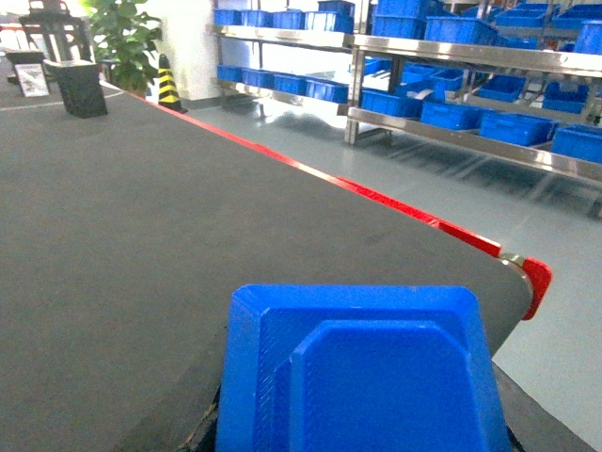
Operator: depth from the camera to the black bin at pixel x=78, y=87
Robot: The camera is 101.4 centimeters from the black bin at pixel x=78, y=87.
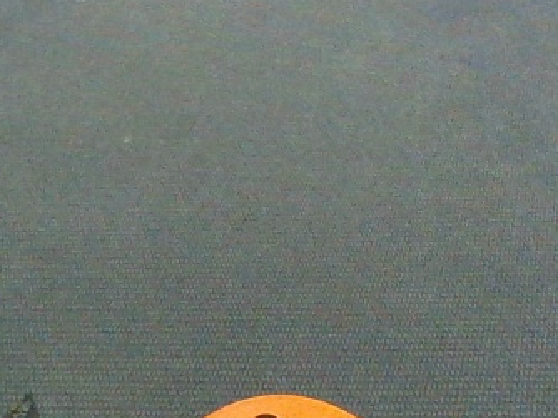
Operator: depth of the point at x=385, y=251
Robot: The camera is 25.4 centimeters from the point at x=385, y=251.
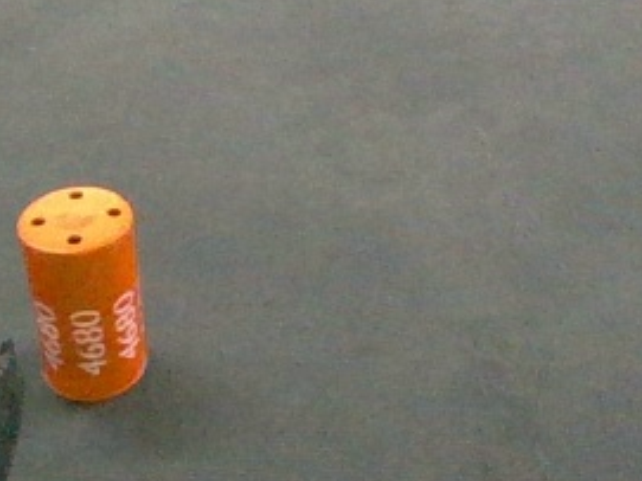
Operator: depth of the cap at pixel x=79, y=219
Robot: The camera is 37.1 centimeters from the cap at pixel x=79, y=219.
